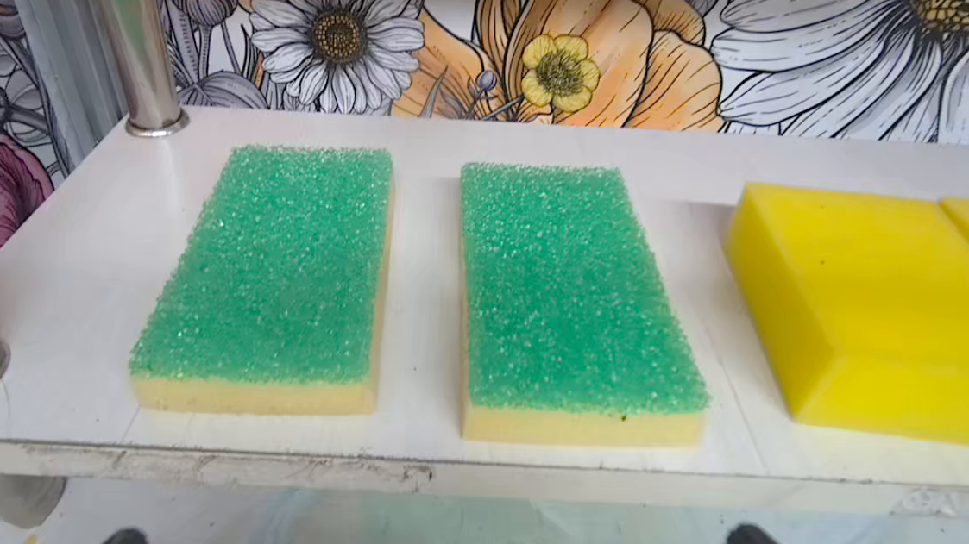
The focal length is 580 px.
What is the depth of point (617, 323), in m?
0.180
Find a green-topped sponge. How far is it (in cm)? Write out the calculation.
Position in the image: (261, 333)
Edge pixels: (172, 277), (384, 284)
Size in pixels = √((384 − 172)² + (284 − 277)²) = 212 px
Physical size ≈ 6.8 cm
Depth = focal length × physical size / size in pixels = 580 × 6.8 / 212 = 18.6 cm
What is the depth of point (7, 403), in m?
0.174
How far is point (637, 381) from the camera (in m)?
0.163
